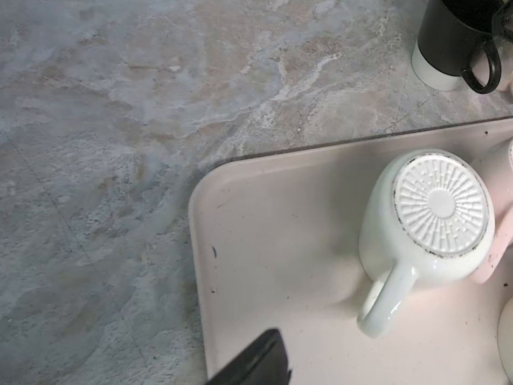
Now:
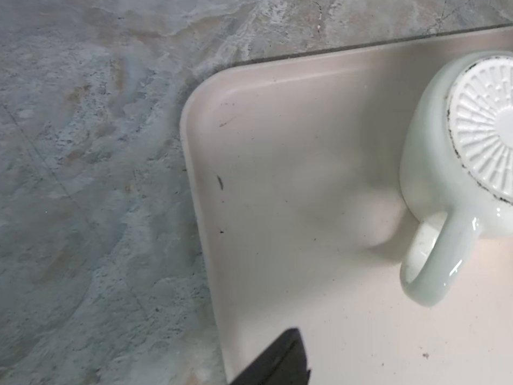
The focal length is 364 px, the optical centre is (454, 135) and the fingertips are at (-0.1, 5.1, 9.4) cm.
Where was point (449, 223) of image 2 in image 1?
[392, 272]
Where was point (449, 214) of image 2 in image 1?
[393, 266]
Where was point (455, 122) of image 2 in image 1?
[399, 199]
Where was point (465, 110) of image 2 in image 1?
[407, 191]
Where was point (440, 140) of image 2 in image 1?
[387, 211]
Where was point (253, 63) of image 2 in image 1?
[246, 158]
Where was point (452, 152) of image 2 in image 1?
[396, 220]
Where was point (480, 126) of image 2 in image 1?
[417, 202]
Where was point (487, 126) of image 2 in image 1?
[422, 201]
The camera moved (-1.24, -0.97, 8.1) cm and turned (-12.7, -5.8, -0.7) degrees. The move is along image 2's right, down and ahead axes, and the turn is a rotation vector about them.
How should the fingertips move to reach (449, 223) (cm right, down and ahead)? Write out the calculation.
In image 1: (392, 272)
Lens distortion: small, but non-square pixels can throw off triangulation
Depth ≈ 16.2 cm
Right of the camera ≈ -0.2 cm
Down from the camera ≈ 3.7 cm
From the fingertips = (right, down, depth) − fingertips = (-0.2, 3.7, 16.2) − (-0.1, 5.1, 9.4) = (-0.1, -1.4, 6.8) cm
Between the fingers? no
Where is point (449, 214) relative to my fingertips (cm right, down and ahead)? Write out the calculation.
In image 1: (393, 266)
Lens distortion: small, but non-square pixels can throw off triangulation
Depth ≈ 16.4 cm
Right of the camera ≈ -0.2 cm
Down from the camera ≈ 3.4 cm
From the fingertips = (right, down, depth) − fingertips = (-0.2, 3.4, 16.4) − (-0.1, 5.1, 9.4) = (-0.1, -1.7, 7.0) cm
Between the fingers? no
